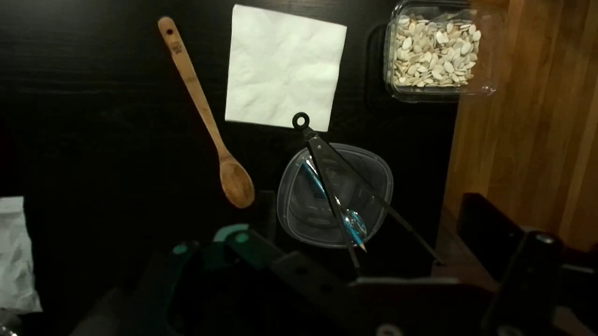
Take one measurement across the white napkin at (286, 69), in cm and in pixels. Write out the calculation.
Actual span: about 16.8 cm
Edge pixels: (229, 62), (338, 76)
Span in the image = sqrt((338 - 229)^2 + (76 - 62)^2) = 110 px
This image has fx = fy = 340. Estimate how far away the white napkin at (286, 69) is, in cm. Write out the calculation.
Distance from the camera = focal length * actual span / span in the image = 340 * 16.8 / 110 = 51.9 cm
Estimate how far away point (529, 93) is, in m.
1.442
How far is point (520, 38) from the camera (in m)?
1.375
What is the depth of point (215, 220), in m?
0.563
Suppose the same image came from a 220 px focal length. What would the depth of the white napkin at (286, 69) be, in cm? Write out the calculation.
Distance from the camera = focal length * actual span / span in the image = 220 * 16.8 / 110 = 33.6 cm
